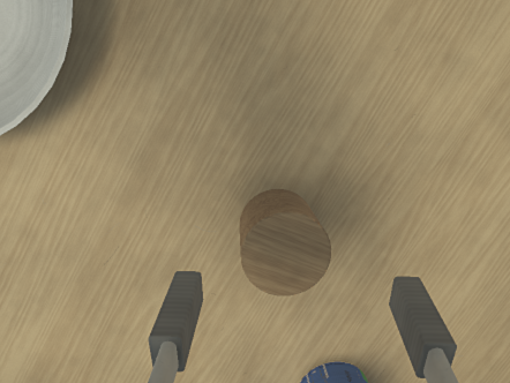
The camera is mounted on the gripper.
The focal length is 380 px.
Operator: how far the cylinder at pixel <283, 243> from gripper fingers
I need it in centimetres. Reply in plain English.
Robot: The gap is 8.2 centimetres.
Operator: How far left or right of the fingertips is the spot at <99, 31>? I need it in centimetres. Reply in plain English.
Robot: 12.5 centimetres to the left, approximately.
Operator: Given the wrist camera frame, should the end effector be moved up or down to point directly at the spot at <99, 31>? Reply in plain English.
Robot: Looks like up.
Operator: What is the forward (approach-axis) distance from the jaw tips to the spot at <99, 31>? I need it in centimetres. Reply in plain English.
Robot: Estimated 14.4 centimetres.
